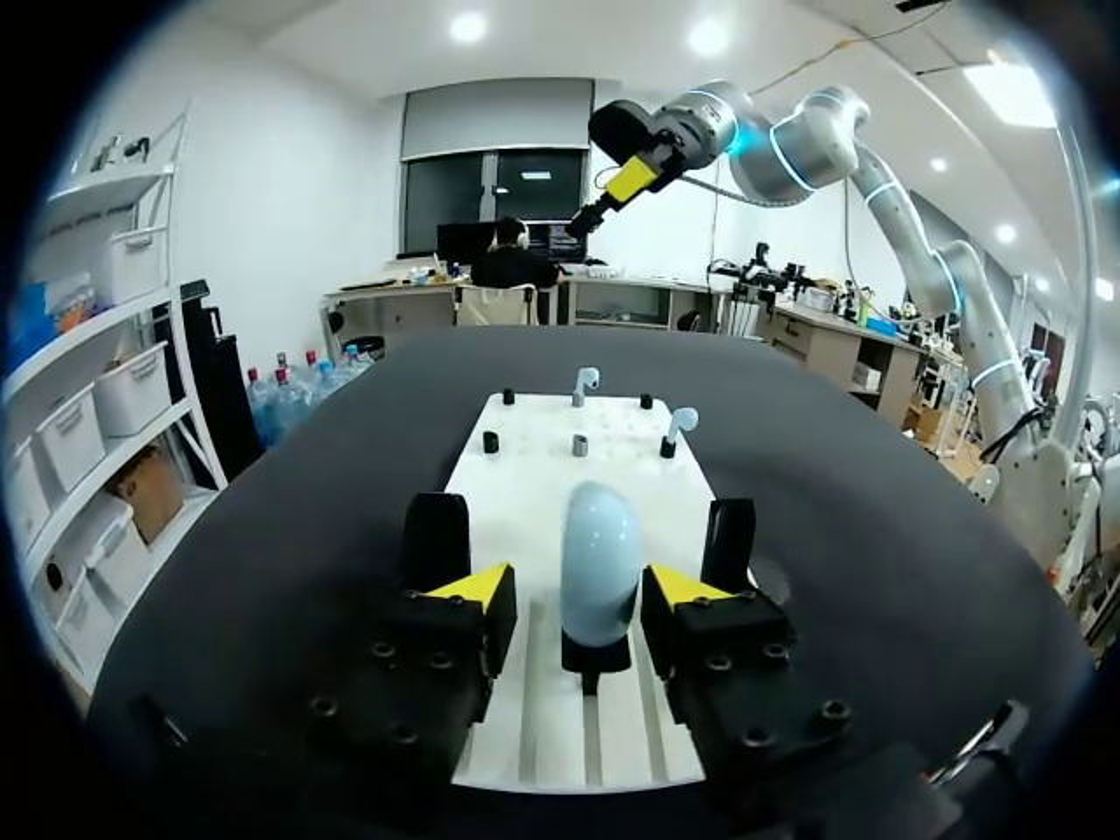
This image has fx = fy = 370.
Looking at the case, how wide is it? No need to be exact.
2 centimetres or so.

